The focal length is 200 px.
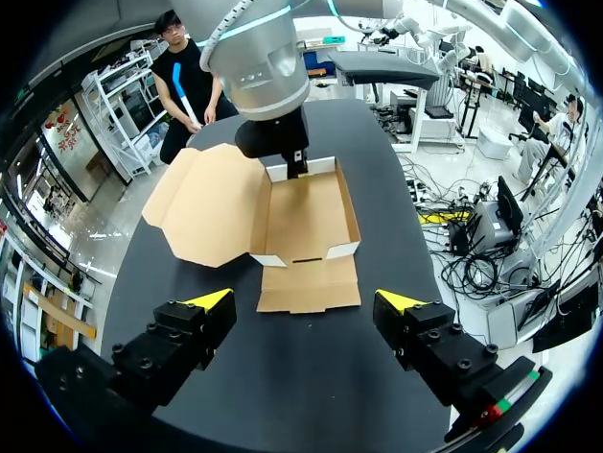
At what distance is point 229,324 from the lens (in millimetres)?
102

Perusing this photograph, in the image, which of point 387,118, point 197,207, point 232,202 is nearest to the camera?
point 197,207

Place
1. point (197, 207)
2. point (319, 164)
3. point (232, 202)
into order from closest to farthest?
1. point (197, 207)
2. point (232, 202)
3. point (319, 164)

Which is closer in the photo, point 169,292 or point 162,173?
point 169,292

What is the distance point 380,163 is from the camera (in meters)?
0.389

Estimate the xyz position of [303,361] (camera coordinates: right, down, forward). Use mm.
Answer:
(2, 170, 215)

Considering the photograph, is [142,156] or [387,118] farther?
[142,156]

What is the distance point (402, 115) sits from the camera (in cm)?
161.9

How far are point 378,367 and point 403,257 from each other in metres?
0.158

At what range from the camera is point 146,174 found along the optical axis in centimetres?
234.0

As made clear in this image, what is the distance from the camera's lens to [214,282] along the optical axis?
0.302 meters

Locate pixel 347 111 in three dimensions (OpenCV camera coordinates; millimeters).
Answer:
(145, -363, 557)

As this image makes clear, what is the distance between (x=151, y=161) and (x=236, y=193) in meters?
3.379

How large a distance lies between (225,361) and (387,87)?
2.603 m

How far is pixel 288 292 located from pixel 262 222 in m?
0.120

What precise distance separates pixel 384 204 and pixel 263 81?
10.62 inches

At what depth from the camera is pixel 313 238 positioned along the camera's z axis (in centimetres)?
31.3

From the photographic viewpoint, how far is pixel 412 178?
1.357 meters

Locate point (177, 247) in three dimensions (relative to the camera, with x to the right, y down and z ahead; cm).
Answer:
(-16.1, 2.8, 22.7)

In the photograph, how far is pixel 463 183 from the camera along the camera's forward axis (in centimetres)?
123.3

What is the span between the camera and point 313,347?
223 mm

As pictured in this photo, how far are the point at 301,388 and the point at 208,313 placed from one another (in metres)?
0.202
